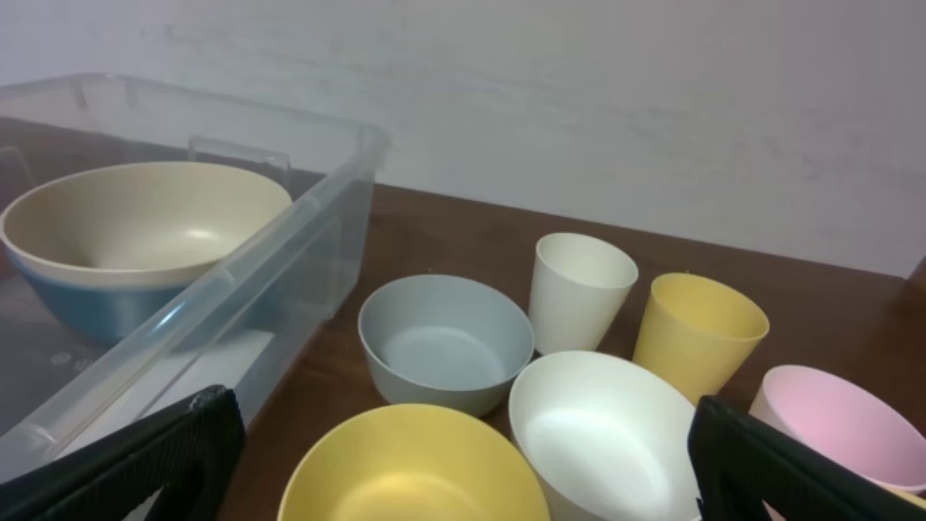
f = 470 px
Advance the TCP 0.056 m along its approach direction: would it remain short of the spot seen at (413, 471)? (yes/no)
Yes.
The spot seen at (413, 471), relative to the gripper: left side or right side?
Left.
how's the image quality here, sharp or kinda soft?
a bit soft and slightly blurry
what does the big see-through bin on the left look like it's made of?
clear plastic
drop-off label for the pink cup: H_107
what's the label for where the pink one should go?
H_107
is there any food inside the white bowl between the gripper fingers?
no, the white bowl looks empty.
